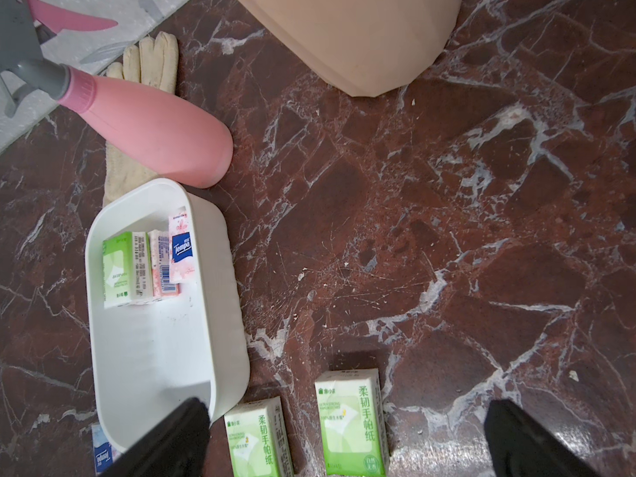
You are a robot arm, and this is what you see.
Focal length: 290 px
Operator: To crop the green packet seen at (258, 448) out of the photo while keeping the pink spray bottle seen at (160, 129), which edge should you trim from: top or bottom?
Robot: bottom
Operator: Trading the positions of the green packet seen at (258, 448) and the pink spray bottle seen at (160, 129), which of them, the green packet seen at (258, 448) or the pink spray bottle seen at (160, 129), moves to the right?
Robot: the pink spray bottle
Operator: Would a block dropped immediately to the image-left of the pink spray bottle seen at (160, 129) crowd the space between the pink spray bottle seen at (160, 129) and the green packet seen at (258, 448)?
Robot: no
